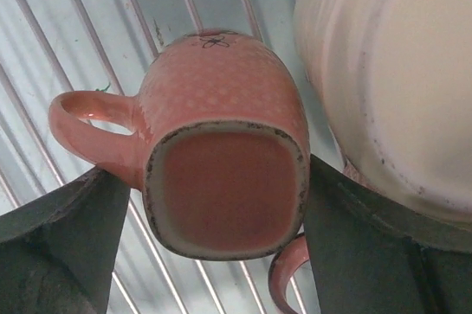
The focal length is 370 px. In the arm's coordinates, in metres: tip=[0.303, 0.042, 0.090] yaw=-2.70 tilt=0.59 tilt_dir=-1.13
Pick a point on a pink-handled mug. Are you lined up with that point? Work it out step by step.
Pink-handled mug: at (212, 157)
Going straight down, the gripper lands at: (213, 160)
Offset right in the image ~ 0.000 m
Offset up in the image ~ 0.020 m
Image right, in the arm's axes = (cos(yaw), sin(yaw)) = (cos(-2.70), sin(-2.70)) = (-0.904, -0.427)
Image up, in the arm's axes = (-sin(yaw), cos(yaw)) = (0.427, -0.904)
Move = offset right * image right + offset up * image up = 0.000 * (-0.904, -0.427) + 0.020 * (0.427, -0.904) = (0.009, -0.018) m
New position = tip + move = (0.303, 0.042) + (0.009, -0.018) = (0.312, 0.024) m
Distance to move = sqrt(0.009**2 + (-0.018)**2) = 0.02012 m
Lined up (within 0.02 m)? 0.02012 >= 0.02, so no
